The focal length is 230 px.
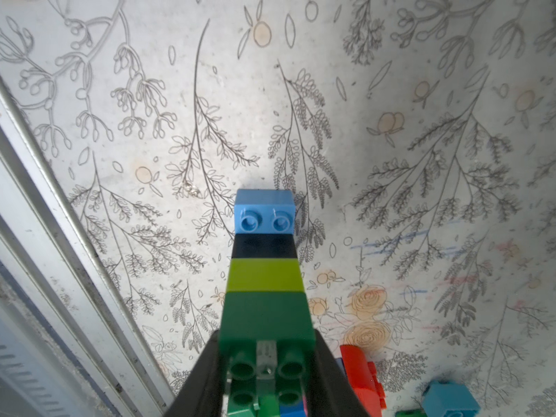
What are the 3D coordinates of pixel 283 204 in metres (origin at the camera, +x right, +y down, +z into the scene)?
(0.002, -0.002, 0.121)

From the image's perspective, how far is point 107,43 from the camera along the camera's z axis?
0.10 m

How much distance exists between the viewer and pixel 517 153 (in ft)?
0.46

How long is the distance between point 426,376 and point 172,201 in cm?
27.1

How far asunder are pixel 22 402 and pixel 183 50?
32.3 cm

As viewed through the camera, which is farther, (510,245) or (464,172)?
(510,245)

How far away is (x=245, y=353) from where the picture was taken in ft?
0.25

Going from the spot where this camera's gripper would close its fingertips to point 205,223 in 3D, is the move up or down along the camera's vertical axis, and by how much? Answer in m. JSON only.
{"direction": "up", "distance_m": 0.042}

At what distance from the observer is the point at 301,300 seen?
3.49 inches

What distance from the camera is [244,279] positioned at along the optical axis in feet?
0.32

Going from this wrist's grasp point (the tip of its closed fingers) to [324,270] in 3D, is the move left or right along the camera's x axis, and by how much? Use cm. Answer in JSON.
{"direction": "right", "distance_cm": 3.6}

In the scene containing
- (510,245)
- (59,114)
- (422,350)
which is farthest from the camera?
(422,350)

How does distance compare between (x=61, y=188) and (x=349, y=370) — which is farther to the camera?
(x=349, y=370)

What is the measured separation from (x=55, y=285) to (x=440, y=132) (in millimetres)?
257

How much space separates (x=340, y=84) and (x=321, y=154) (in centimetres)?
3.3

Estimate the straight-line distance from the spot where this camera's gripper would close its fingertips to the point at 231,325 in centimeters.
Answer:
2.4

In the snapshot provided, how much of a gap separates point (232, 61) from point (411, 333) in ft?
0.75

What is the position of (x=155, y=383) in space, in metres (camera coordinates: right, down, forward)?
(-0.113, 0.149, 0.207)

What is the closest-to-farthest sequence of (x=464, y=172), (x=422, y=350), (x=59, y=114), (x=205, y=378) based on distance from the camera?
(x=205, y=378) → (x=59, y=114) → (x=464, y=172) → (x=422, y=350)

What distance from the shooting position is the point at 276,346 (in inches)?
2.95

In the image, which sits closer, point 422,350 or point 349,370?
point 349,370

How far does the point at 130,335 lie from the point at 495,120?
27.3 cm

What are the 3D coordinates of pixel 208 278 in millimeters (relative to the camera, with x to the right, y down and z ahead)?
(-49, 46, 161)

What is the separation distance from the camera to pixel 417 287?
17.9cm

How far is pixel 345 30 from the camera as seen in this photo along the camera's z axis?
0.349 ft

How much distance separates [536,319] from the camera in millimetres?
204

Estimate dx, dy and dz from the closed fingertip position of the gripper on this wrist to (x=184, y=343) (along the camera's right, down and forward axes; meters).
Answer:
(-0.073, 0.053, 0.093)
